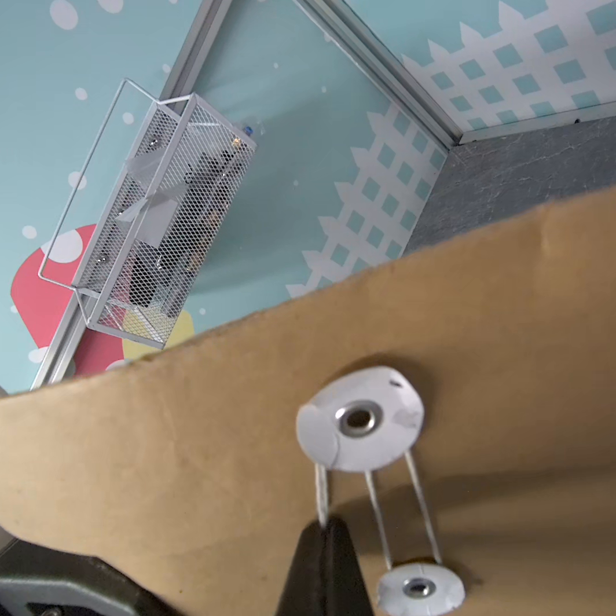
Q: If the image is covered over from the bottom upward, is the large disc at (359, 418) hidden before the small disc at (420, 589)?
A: No.
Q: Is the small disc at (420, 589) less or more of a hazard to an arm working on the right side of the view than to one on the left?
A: More.
